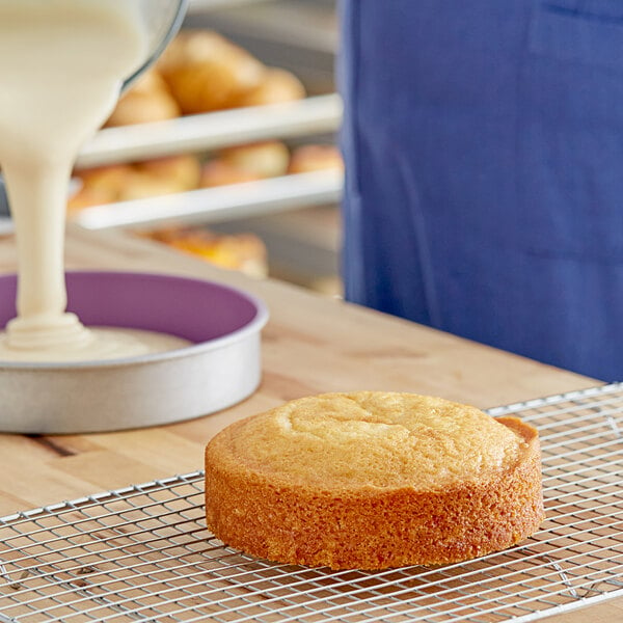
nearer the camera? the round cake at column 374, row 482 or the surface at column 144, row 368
the round cake at column 374, row 482
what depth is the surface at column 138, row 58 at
4.9 feet
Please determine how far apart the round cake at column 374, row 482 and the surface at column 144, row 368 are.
1.0 feet
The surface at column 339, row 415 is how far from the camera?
4.2 feet
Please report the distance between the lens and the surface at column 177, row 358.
4.7 feet
